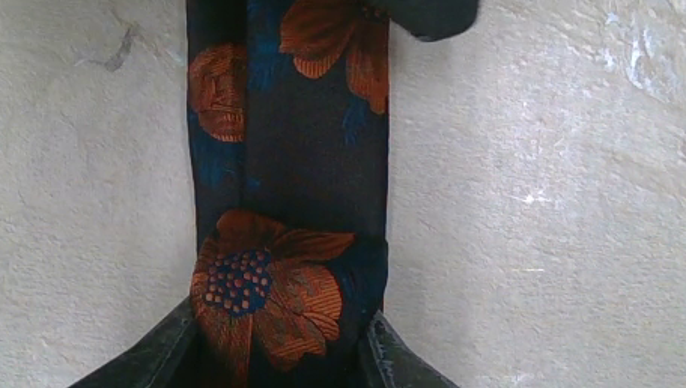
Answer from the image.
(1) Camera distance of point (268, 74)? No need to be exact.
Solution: 14 cm.
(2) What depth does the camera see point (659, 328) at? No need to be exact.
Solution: 16 cm.
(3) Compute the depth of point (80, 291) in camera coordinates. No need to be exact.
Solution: 15 cm.
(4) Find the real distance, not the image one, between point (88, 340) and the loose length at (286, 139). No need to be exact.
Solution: 7 cm.
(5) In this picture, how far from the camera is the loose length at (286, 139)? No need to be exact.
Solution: 14 cm.
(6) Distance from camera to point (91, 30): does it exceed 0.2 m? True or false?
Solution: False.
